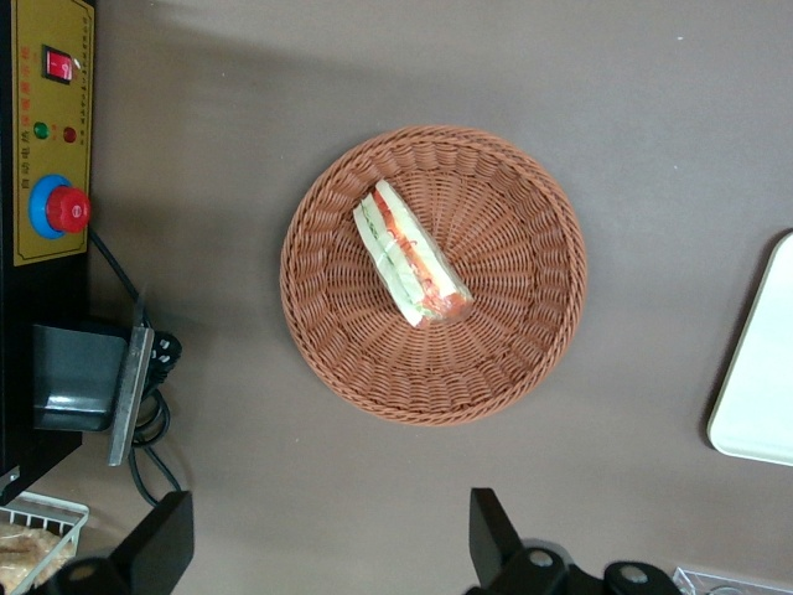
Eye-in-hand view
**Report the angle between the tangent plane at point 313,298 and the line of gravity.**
Roughly 32 deg.

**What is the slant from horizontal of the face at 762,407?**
Roughly 1 deg.

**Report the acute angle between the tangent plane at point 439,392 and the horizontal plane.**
Roughly 57 deg.

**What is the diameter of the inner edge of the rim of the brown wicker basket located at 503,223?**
Roughly 276 mm.

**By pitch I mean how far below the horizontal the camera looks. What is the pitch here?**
Roughly 78 deg.

